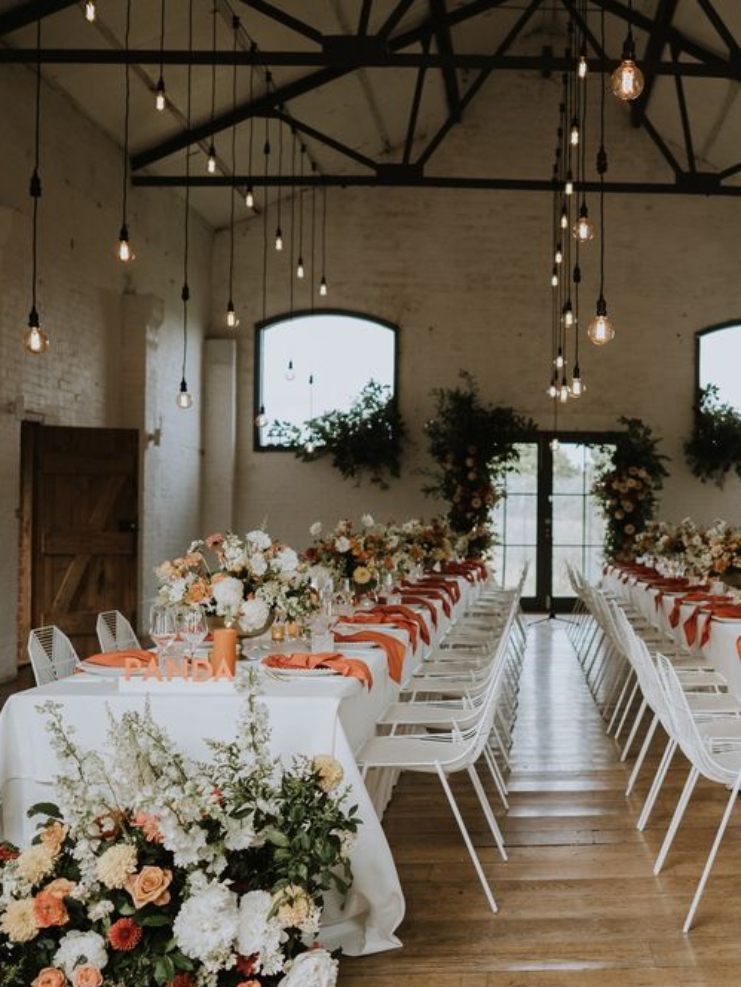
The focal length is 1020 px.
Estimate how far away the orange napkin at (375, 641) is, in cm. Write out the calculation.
Opposite edges: (336, 632), (403, 677)
Physical span ≈ 36.7 cm
Apparent span = √((403 - 336)² + (677 - 632)²) = 81 px
Distance = focal length · physical span / apparent span = 1020 · 36.7 / 81 = 462.1 cm
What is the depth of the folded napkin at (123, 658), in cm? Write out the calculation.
Opposite edges: (84, 663), (156, 654)
Physical span ≈ 27.7 cm
Apparent span = √((156 - 84)² + (663 - 654)²) = 73 px
Distance = focal length · physical span / apparent span = 1020 · 27.7 / 73 = 387.0 cm
